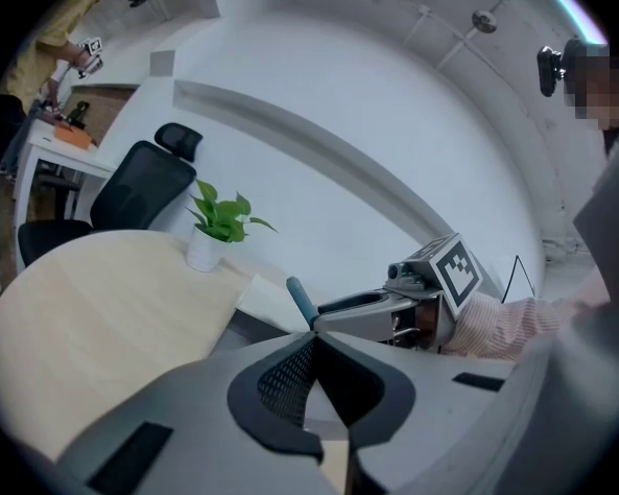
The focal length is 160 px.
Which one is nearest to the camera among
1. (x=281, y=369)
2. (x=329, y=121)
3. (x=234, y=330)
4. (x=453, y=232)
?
(x=281, y=369)

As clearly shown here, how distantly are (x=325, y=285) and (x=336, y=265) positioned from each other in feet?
0.442

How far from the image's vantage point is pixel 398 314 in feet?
0.430

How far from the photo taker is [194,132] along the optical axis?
28.12 inches

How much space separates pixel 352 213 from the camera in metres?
0.889

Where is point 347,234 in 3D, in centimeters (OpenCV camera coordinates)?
(21.7, -7.6, 89.3)

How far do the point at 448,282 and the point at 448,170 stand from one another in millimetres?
1167

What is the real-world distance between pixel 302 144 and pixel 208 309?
3.115ft

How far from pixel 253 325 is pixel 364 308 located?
182mm

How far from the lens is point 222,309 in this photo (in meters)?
0.288

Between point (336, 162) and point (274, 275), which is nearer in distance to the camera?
point (274, 275)

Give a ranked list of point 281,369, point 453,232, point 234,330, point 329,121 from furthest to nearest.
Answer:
point 453,232 → point 329,121 → point 234,330 → point 281,369

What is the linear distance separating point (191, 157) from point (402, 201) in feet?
4.283

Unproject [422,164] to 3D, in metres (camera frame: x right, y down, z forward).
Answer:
(0.665, -0.503, 0.754)

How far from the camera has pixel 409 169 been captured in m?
0.745

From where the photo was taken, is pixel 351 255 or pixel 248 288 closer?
pixel 248 288

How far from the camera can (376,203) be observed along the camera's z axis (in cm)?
89.6

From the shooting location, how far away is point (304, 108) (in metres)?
0.690

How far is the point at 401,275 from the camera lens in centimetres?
17.3

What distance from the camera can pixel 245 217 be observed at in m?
0.398

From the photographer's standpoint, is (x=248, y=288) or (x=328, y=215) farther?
(x=328, y=215)

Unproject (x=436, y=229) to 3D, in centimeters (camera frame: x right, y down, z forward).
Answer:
(87.4, -13.3, 89.8)

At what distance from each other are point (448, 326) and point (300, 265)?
796 millimetres
